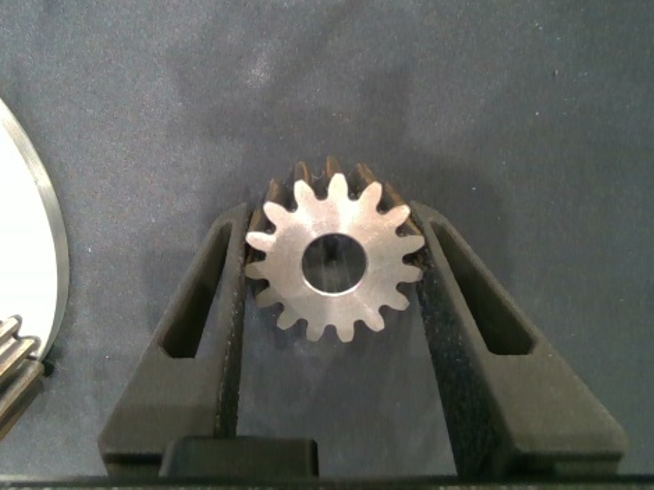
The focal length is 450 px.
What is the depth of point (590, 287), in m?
0.129
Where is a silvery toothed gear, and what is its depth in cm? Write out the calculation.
Pixel: (359, 234)
Opposite edges: (250, 246), (413, 253)
Span in the image = √((413 - 250)² + (253 - 246)²) = 163 px
Real span ≈ 3.7 cm
Distance from the camera = focal length · real span / span in the image = 450 · 3.7 / 163 = 10.2 cm
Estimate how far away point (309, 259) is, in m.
0.118
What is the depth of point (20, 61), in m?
0.115
